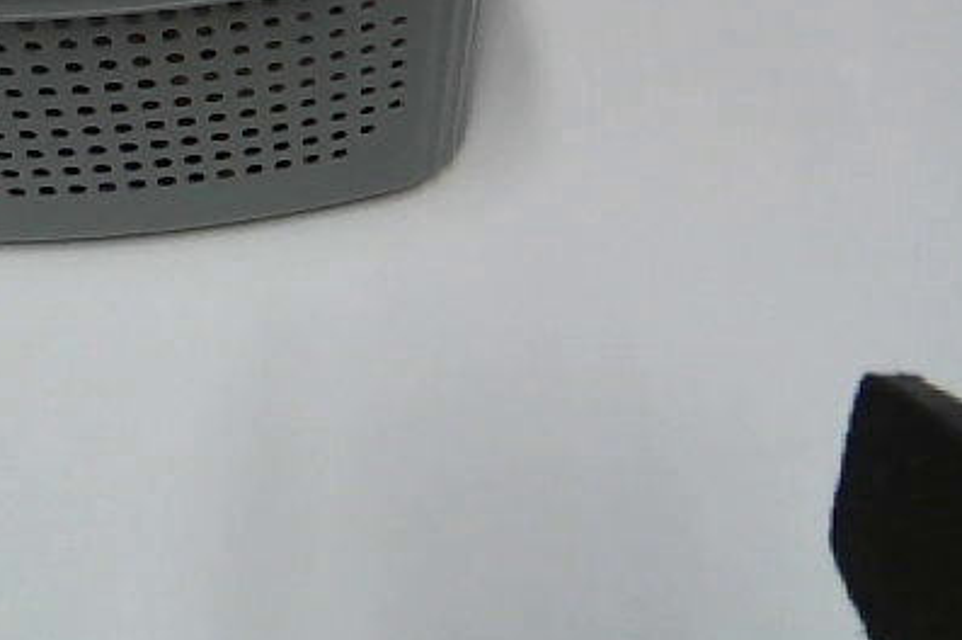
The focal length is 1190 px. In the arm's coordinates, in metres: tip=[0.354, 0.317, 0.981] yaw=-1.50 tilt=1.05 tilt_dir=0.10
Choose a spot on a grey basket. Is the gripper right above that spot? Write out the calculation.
Grey basket: at (173, 110)
Spot straight below the gripper: below the picture
Offset right in the picture ≈ -0.066 m
Offset up in the picture ≈ 0.204 m
Picture right, in the arm's axes = (cos(yaw), sin(yaw)) = (cos(-1.50), sin(-1.50)) = (0.071, -0.997)
Picture up, in the arm's axes = (-sin(yaw), cos(yaw)) = (0.997, 0.071)
Move = offset right · picture right + offset up · picture up = -0.066 · (0.071, -0.997) + 0.204 · (0.997, 0.071) = (0.199, 0.080) m
New position = tip + move = (0.354, 0.317) + (0.199, 0.080) = (0.553, 0.397) m
Length of the move = √(0.199² + 0.080²) = 0.214 m
Lined up (within 0.02 m)? 0.214 ≥ 0.02, so no
